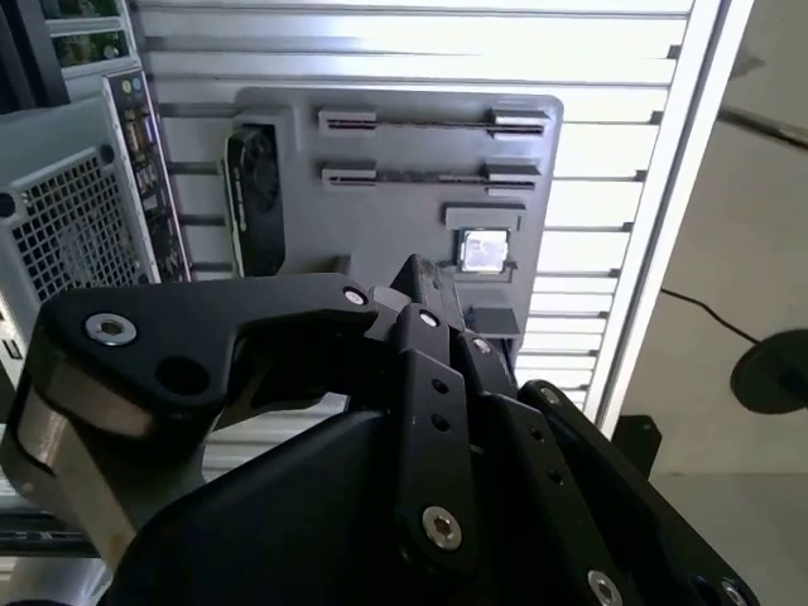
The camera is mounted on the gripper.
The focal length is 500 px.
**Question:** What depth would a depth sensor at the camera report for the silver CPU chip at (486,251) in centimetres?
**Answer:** 37 centimeters

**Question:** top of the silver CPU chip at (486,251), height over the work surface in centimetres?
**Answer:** 2 centimeters

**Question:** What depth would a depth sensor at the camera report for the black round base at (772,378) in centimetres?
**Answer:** 148 centimeters

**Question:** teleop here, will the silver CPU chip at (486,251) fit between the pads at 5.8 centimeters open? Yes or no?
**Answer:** yes

